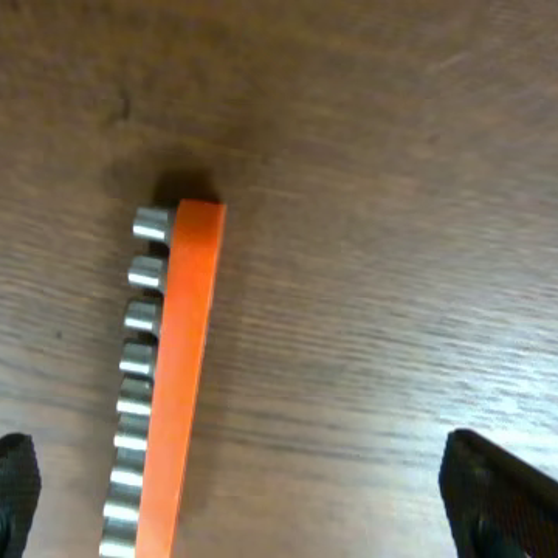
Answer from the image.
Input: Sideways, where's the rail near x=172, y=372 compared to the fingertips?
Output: left: 1.6 centimetres
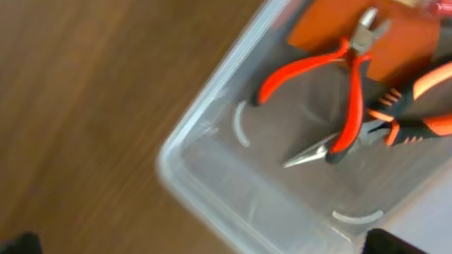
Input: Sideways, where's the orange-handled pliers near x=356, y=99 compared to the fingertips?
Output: right: 11.4 centimetres
